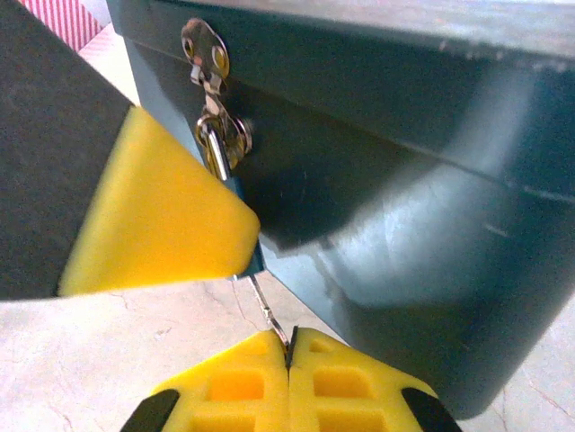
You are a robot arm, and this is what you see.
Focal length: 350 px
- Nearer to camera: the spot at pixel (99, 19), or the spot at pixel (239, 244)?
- The spot at pixel (239, 244) is closest.
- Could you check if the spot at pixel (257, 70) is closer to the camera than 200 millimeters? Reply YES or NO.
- YES
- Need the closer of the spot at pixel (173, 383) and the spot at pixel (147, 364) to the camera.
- The spot at pixel (173, 383), by the look of it.
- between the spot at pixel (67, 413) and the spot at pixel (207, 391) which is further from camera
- The spot at pixel (67, 413) is further.
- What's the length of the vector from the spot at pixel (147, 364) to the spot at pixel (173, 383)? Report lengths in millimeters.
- ~149 millimeters
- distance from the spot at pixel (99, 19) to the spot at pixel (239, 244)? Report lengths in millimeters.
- Just about 676 millimeters.
